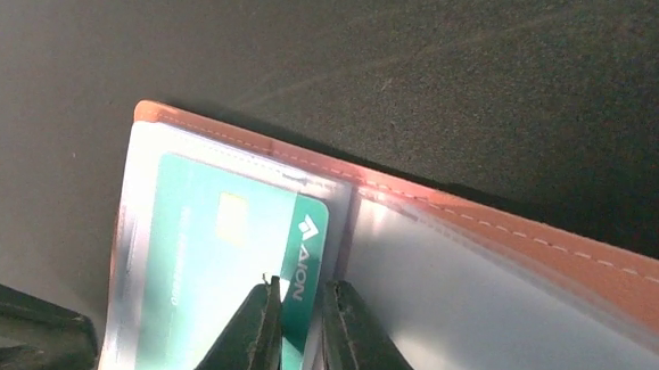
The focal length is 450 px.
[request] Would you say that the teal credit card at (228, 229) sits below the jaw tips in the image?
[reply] no
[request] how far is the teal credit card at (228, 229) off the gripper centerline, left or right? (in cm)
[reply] left: 1.8
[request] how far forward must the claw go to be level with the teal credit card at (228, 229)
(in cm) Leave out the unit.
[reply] 1.5
